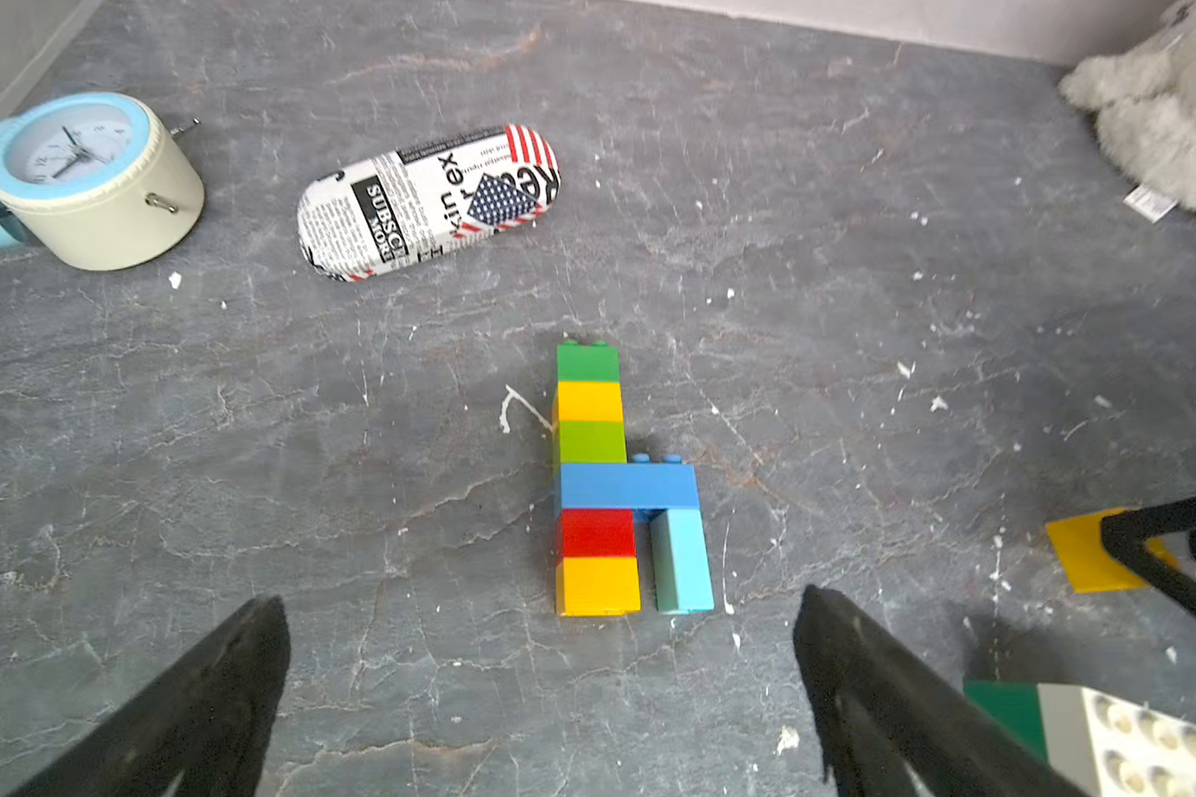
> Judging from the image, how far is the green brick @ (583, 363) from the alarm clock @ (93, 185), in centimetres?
26
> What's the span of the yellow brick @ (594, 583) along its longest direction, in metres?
0.03
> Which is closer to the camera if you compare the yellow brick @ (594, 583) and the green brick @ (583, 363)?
yellow brick
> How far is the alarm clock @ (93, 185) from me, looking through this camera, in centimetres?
26
